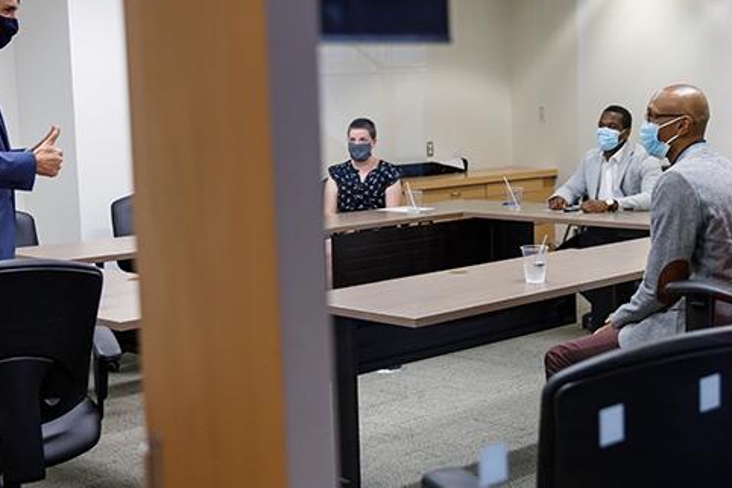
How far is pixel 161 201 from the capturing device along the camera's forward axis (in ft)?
3.80

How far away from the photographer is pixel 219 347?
111cm

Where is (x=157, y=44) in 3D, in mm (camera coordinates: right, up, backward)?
(-200, 191, -1126)

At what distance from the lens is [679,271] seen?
2872 millimetres

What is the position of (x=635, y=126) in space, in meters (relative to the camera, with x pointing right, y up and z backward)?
(0.67, 0.29, -2.87)

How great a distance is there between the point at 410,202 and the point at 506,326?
1.15m

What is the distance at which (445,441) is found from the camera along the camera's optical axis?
3320mm

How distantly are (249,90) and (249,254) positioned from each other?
0.48 ft

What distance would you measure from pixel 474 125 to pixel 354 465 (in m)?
1.58

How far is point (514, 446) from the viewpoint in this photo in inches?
74.4

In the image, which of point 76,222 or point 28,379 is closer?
point 28,379

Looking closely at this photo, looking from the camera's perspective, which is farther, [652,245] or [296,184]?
[652,245]

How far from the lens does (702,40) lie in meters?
2.82

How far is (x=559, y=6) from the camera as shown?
2560 millimetres

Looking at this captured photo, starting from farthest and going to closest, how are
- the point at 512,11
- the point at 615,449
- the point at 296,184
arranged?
the point at 512,11
the point at 615,449
the point at 296,184

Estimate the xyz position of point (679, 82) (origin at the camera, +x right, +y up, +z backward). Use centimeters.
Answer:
(78, 40, -287)

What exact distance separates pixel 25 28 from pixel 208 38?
19.8ft

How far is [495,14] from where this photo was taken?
1762 mm

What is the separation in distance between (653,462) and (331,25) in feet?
2.72

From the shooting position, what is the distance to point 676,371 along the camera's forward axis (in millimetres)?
1539

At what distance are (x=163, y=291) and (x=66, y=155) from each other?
5573 millimetres

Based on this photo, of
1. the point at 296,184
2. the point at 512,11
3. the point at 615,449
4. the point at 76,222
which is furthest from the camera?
the point at 76,222

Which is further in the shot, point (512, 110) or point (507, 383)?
point (507, 383)
